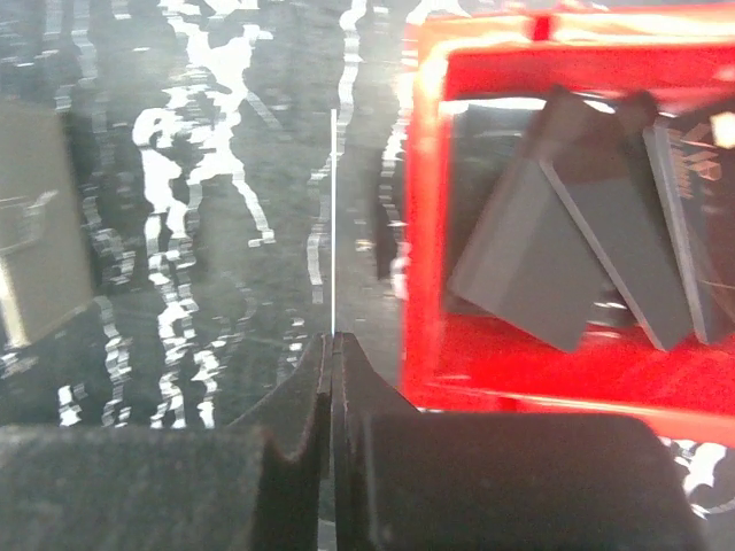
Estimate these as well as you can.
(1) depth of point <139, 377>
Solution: 28.3 cm
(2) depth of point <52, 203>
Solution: 23.6 cm
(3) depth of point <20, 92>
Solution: 25.7 cm
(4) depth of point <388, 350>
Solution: 24.9 cm
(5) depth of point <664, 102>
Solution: 16.7 cm
